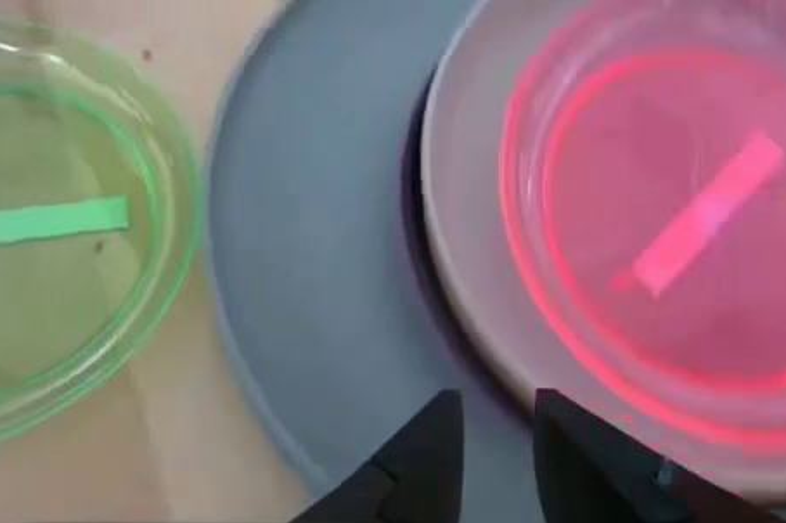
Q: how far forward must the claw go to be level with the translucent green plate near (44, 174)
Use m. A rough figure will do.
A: 0.10 m.
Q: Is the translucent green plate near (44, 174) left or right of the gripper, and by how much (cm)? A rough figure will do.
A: Left by 15 cm.
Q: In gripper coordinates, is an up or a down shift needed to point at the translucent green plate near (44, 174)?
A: Up.
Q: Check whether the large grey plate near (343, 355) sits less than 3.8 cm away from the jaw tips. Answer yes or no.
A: No.
